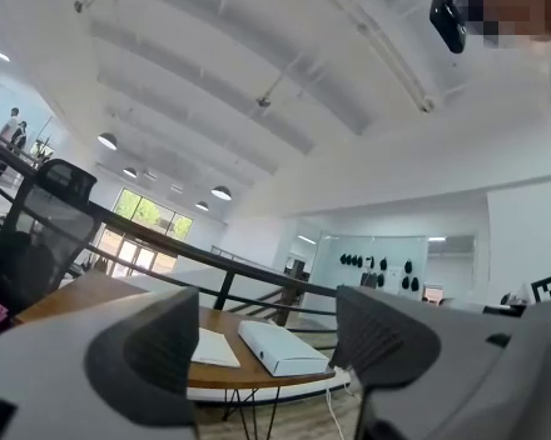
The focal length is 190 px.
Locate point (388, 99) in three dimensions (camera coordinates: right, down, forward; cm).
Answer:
(171.7, -175.8, 224.3)

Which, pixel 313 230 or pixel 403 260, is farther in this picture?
pixel 313 230

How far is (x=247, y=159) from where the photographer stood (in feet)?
16.463

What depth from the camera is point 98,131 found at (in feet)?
15.580

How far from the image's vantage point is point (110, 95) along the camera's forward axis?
346.8cm

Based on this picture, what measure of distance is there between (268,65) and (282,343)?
318.9cm

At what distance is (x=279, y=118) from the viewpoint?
139.47 inches

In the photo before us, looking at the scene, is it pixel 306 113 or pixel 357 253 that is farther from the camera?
pixel 357 253

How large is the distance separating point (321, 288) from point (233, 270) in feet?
2.752

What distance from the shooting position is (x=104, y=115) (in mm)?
4156

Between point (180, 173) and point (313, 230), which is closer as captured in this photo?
point (313, 230)

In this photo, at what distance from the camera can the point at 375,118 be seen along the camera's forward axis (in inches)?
106.68

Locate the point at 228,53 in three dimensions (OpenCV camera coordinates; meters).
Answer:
(-0.752, -2.671, 2.305)

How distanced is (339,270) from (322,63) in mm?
4582

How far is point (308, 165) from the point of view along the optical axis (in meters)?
4.148

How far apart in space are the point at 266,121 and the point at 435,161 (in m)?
3.167

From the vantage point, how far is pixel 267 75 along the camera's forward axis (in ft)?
8.514
